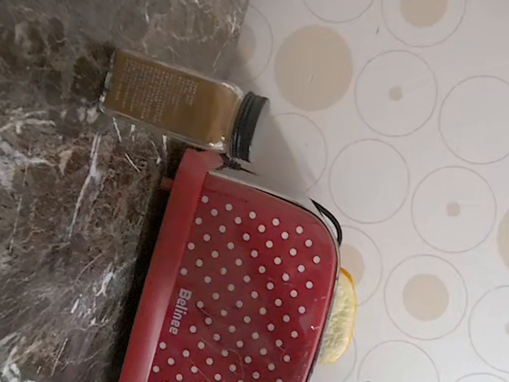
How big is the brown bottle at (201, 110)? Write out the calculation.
Actual size: about 10.2 cm
Edge pixels: (107, 80), (255, 128)
Apparent size = sqrt((255 - 107)^2 + (128 - 80)^2) = 156 px
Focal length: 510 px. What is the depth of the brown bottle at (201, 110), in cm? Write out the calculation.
Depth = focal length * actual size / apparent size = 510 * 10.2 / 156 = 33.3 cm
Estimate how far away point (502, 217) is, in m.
0.654
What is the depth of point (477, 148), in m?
0.657
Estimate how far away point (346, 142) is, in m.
0.683
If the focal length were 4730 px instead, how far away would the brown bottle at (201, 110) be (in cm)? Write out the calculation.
Depth = focal length * actual size / apparent size = 4730 * 10.2 / 156 = 309.3 cm
